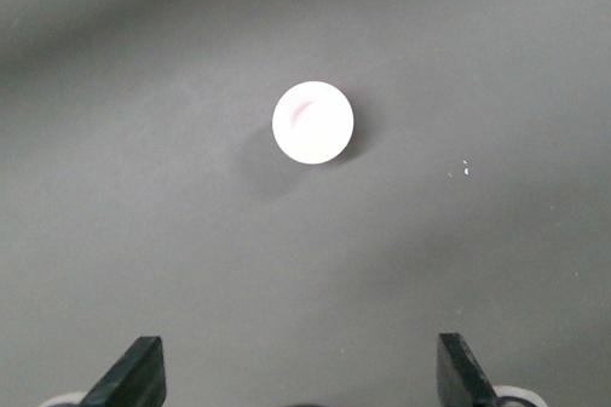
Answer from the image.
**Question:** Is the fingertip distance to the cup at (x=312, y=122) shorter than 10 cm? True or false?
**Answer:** False

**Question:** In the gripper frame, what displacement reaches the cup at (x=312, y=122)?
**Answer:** Left by 0.9 cm, up by 10.0 cm, forward by 30.9 cm

